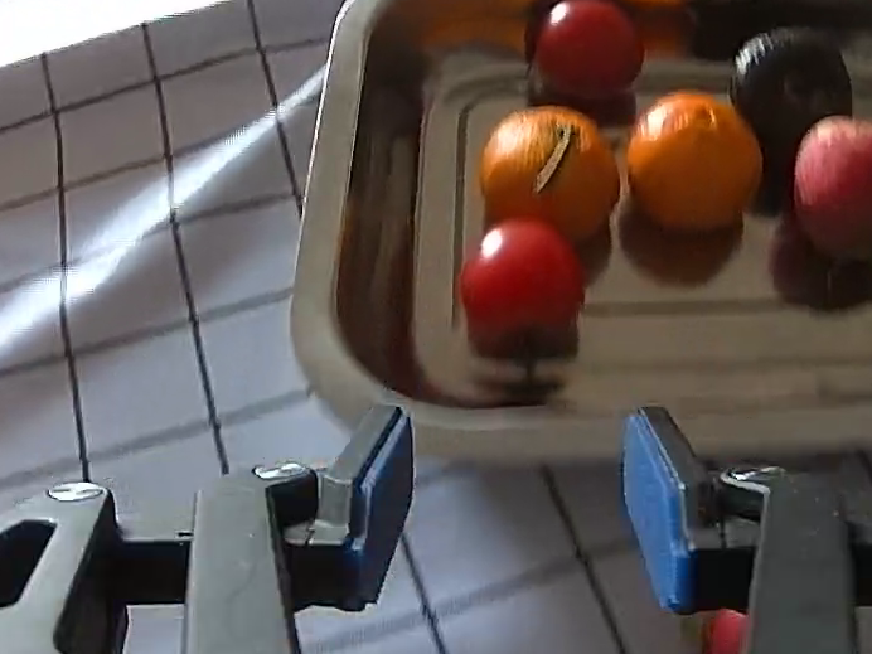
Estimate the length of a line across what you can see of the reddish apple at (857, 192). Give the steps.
Real size: about 4.1 cm
Endpoints: (857, 119), (857, 260)
Size in pixels = 260 - 119 = 141 px
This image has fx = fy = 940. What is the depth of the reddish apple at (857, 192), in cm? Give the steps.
Distance from the camera = focal length * real size / size in pixels = 940 * 4.1 / 141 = 27.3 cm
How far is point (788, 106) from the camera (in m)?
0.283
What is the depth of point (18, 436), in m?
0.239
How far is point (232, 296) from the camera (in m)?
0.269
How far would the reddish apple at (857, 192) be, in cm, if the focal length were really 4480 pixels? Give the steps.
Distance from the camera = focal length * real size / size in pixels = 4480 * 4.1 / 141 = 130.3 cm
